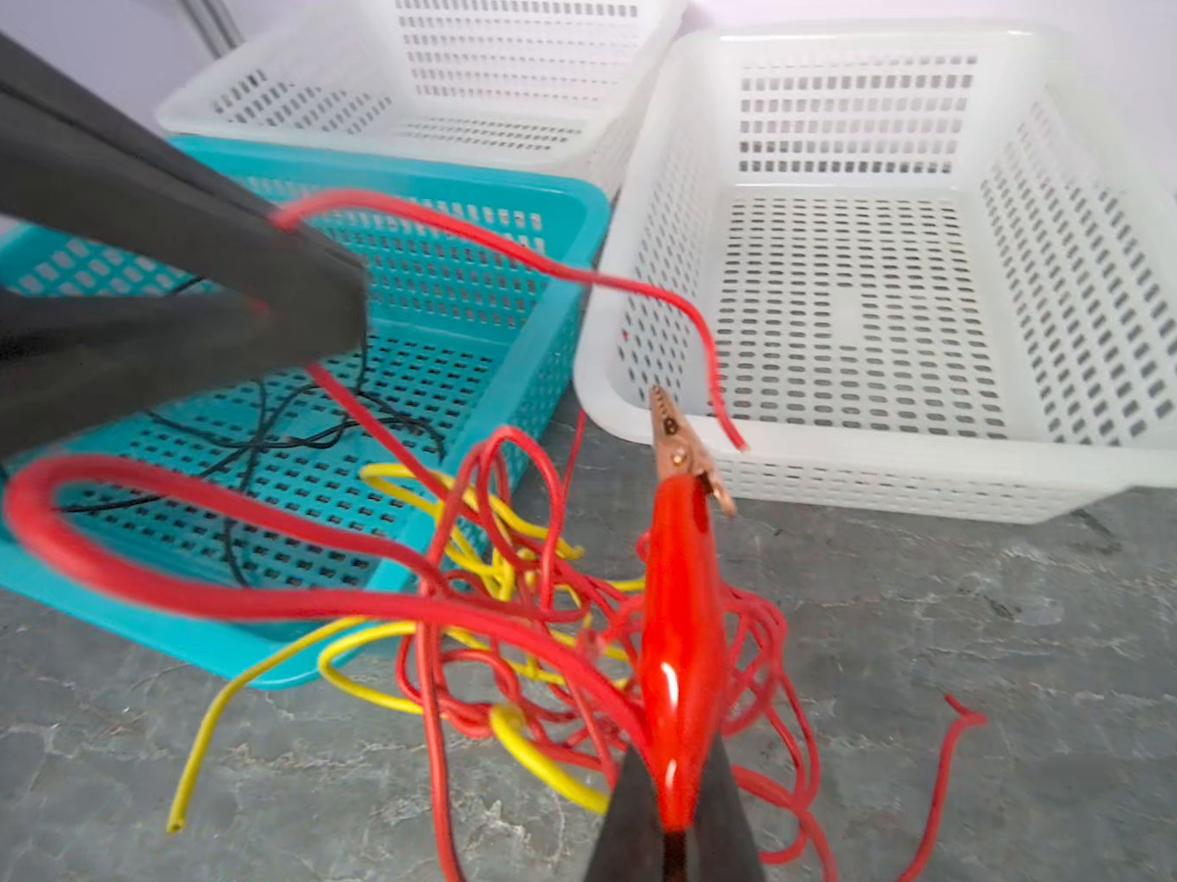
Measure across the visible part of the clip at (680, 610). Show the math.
Physical span ≈ 1.1 cm
Opposite edges: (643, 608), (722, 613)
Apparent span = √((722 - 643)² + (613 - 608)²) = 79 px
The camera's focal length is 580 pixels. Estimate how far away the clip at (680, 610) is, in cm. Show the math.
Depth = focal length × physical span / apparent span = 580 × 1.1 / 79 = 8.1 cm
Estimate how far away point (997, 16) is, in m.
0.437
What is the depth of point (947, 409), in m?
0.337
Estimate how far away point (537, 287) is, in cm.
36.7
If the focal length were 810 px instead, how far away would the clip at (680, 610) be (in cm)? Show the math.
Depth = focal length × physical span / apparent span = 810 × 1.1 / 79 = 11.3 cm
